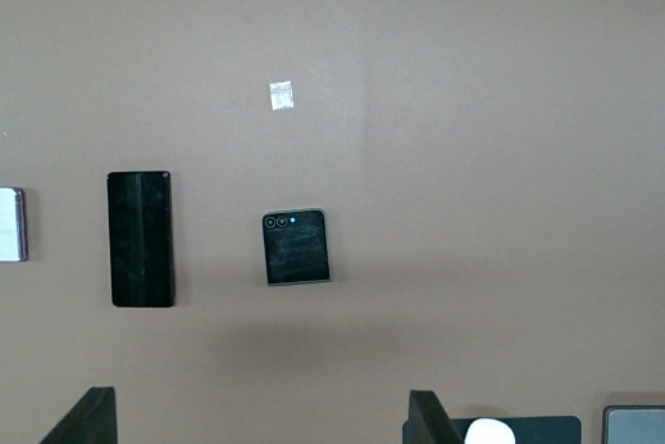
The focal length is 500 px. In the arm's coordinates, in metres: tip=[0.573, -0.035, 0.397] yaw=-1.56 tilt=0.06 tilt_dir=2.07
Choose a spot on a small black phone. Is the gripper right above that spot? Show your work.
Small black phone: at (295, 240)
Where the gripper would land: (305, 226)
Gap right in the picture ≈ -0.011 m
Gap up in the picture ≈ -0.016 m
Picture right, in the arm's axes = (cos(yaw), sin(yaw)) = (cos(-1.56), sin(-1.56)) = (0.011, -1.000)
Picture up, in the arm's axes = (-sin(yaw), cos(yaw)) = (1.000, 0.011)
Move = gap right * picture right + gap up * picture up = -0.011 * (0.011, -1.000) + (-0.016) * (1.000, 0.011) = (-0.016, 0.011) m
Target = tip + move = (0.573, -0.035) + (-0.016, 0.011) = (0.557, -0.024) m
Distance to move = sqrt((-0.016)^2 + 0.011^2) = 0.019 m
Lined up (within 0.02 m)? 0.019 < 0.02, so yes
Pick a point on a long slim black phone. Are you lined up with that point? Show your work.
Long slim black phone: at (141, 247)
Where the gripper would land: (305, 226)
Gap right in the picture ≈ -0.188 m
Gap up in the picture ≈ -0.021 m
Picture right, in the arm's axes = (cos(yaw), sin(yaw)) = (cos(-1.56), sin(-1.56)) = (0.011, -1.000)
Picture up, in the arm's axes = (-sin(yaw), cos(yaw)) = (1.000, 0.011)
Move = gap right * picture right + gap up * picture up = -0.188 * (0.011, -1.000) + (-0.021) * (1.000, 0.011) = (-0.023, 0.188) m
Target = tip + move = (0.573, -0.035) + (-0.023, 0.188) = (0.550, 0.153) m
Distance to move = sqrt((-0.023)^2 + 0.188^2) = 0.189 m
Lined up (within 0.02 m)? 0.189 >= 0.02, so no
